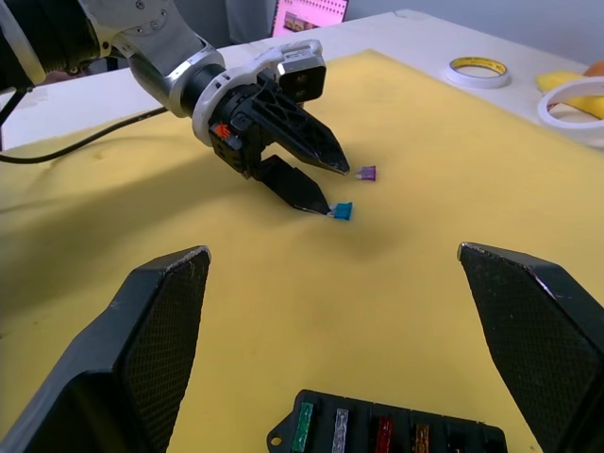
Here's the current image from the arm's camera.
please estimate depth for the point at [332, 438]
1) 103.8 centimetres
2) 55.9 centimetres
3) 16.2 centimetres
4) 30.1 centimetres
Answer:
3)
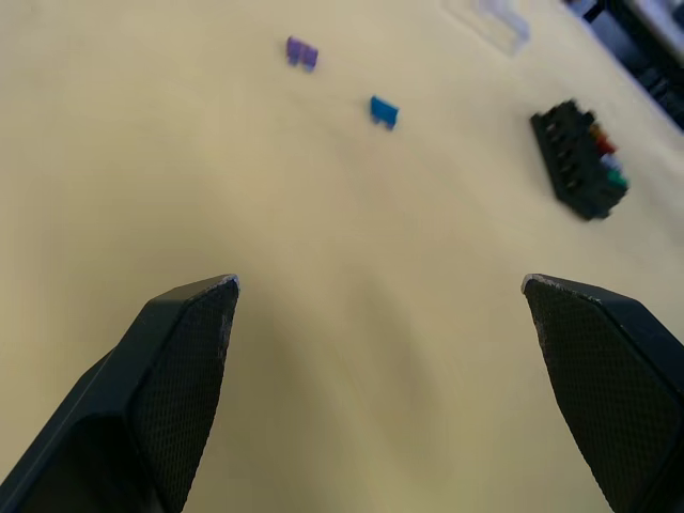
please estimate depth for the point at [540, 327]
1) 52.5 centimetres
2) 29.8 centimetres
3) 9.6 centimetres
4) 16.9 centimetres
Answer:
3)
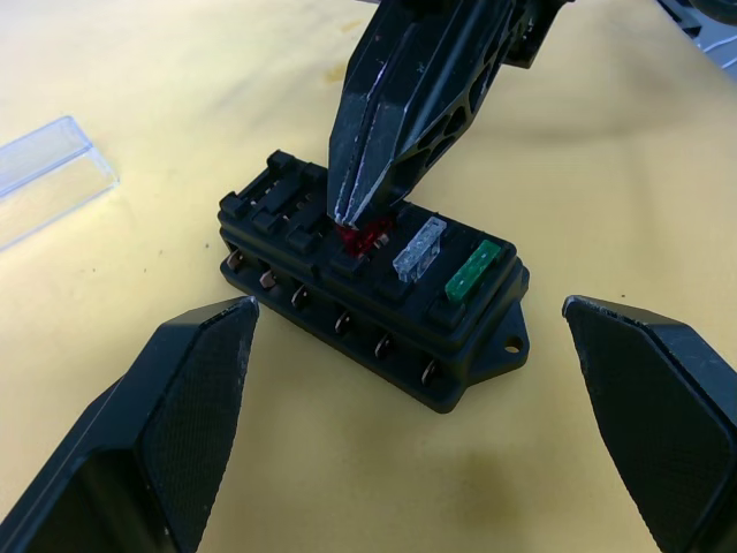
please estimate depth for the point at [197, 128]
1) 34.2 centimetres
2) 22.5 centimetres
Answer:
2)
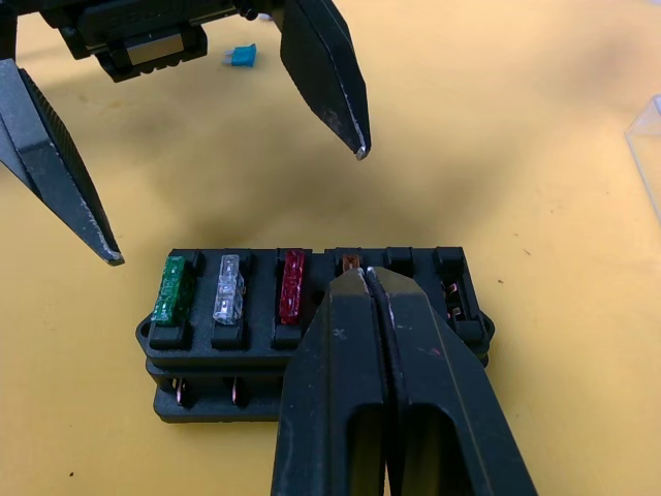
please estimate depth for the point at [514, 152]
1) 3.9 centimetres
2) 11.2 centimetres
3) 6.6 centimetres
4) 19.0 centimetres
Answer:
4)
